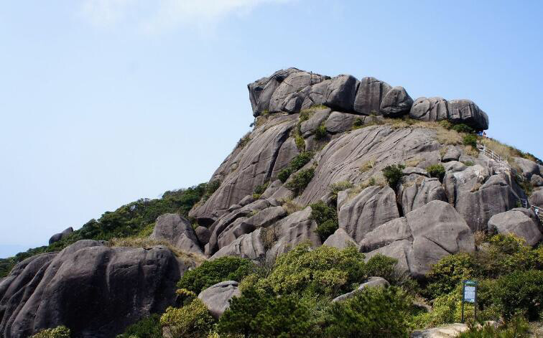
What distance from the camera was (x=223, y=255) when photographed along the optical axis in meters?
33.1

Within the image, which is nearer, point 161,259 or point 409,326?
point 409,326

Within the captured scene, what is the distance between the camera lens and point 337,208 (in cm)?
3275

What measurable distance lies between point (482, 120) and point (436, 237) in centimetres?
2511

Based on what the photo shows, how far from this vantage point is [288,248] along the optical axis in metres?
30.8

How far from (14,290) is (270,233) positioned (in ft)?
51.5

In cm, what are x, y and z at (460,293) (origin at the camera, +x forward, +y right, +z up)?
(2148, 820, -540)

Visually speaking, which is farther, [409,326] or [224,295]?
[224,295]

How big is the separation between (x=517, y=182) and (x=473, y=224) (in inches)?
340

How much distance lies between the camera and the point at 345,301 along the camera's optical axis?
19844mm

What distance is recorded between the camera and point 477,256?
23594mm

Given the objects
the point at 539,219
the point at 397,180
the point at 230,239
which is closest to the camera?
the point at 539,219

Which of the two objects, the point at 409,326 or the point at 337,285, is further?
the point at 337,285

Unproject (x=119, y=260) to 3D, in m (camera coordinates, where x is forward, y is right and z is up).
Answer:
(27.56, -8.47, -5.09)

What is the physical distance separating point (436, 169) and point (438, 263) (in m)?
9.09

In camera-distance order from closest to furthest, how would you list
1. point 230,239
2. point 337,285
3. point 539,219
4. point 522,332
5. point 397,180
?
point 522,332 < point 337,285 < point 539,219 < point 397,180 < point 230,239

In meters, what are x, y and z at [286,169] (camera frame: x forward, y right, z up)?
(46.47, 1.45, 0.00)

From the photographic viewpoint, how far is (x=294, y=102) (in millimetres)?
56438

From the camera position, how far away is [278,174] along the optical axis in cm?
4728

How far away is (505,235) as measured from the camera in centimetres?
2456

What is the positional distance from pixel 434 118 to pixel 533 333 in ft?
101

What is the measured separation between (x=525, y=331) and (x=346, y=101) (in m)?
36.6

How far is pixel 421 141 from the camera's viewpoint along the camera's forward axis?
37.2 meters
